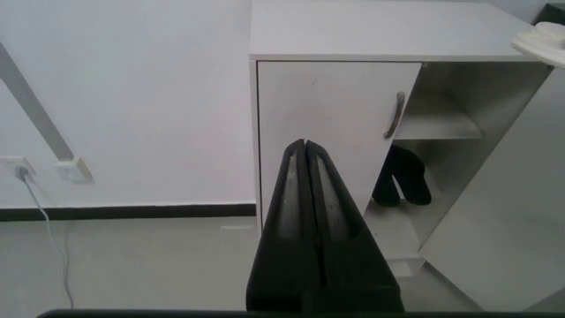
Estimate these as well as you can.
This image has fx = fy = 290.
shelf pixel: 446,128
